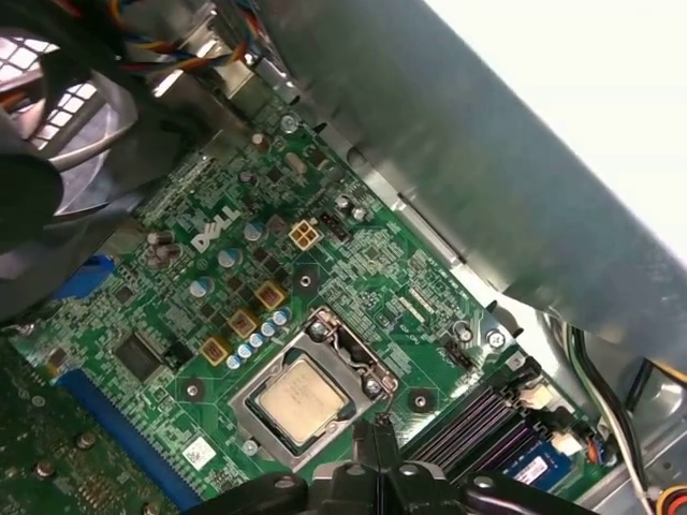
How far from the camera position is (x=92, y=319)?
0.660 ft

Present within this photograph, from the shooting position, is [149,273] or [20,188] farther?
[149,273]

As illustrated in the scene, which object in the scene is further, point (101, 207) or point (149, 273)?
point (149, 273)

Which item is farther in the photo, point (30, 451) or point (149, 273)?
point (149, 273)

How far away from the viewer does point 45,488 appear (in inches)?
5.99

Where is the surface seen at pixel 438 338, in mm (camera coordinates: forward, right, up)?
(191, 42, -34)

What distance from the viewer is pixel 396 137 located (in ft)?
0.377

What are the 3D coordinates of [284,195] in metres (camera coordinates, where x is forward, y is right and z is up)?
(0.192, -0.027, 0.030)

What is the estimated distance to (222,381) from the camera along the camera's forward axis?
7.82 inches

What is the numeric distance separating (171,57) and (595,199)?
141 millimetres

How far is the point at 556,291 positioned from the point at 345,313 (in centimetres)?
10.5

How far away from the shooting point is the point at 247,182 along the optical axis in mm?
189

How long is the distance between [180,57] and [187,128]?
0.033 meters

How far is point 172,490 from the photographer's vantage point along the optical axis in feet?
0.629

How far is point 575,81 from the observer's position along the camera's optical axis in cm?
4.7

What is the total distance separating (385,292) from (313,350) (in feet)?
0.136

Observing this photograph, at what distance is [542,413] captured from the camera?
0.176 m

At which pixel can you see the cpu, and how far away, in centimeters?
(300, 402), 19.1 centimeters
